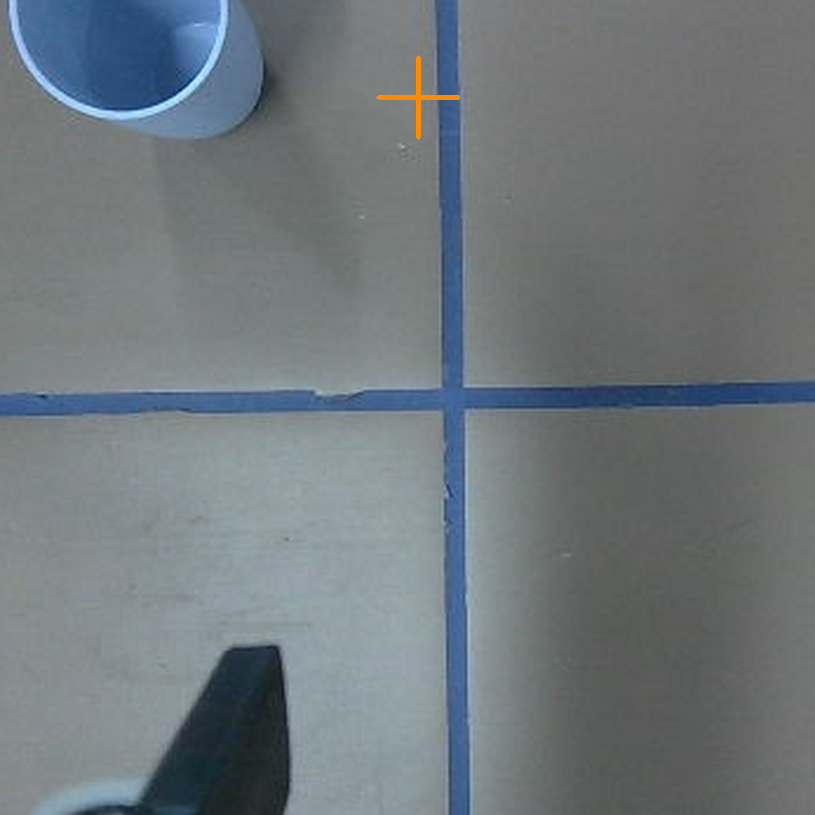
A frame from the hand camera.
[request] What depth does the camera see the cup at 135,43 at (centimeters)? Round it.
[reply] about 48 cm
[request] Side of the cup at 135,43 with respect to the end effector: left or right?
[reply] left
